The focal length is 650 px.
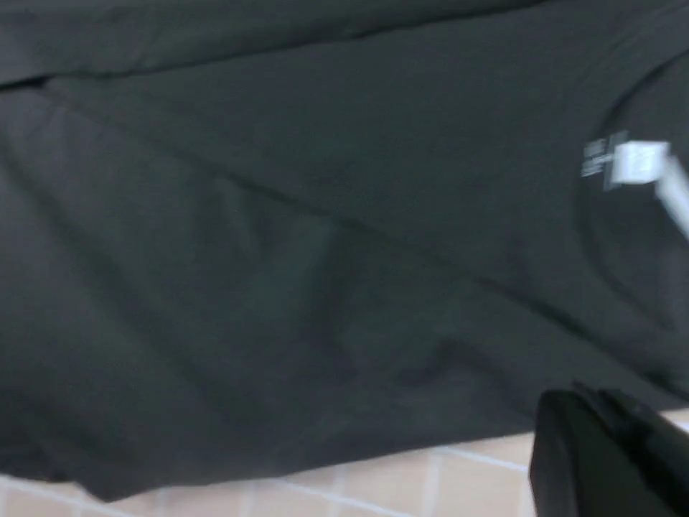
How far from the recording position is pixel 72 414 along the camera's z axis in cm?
37.0

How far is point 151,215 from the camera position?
37.1cm

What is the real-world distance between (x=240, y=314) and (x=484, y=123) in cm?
16.7

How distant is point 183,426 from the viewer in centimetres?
35.9

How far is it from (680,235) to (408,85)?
15.8 cm

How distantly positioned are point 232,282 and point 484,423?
0.15m

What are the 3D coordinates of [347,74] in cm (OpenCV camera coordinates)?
(0.1, -10.1, 35.9)

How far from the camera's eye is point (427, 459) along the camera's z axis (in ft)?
1.09

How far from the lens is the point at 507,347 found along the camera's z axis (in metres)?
0.33

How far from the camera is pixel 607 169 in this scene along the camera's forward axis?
332 millimetres

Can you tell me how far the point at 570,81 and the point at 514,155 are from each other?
4.7cm

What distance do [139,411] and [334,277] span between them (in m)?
0.13

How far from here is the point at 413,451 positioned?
1.101 feet

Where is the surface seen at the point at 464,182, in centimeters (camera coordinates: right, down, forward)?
(6.4, -4.0, 34.4)

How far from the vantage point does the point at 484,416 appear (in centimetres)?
33.2

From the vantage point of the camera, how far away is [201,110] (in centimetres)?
37.0

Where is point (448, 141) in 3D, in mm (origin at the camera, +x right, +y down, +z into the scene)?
(56, -62, 347)

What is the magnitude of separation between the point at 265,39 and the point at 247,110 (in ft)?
0.13
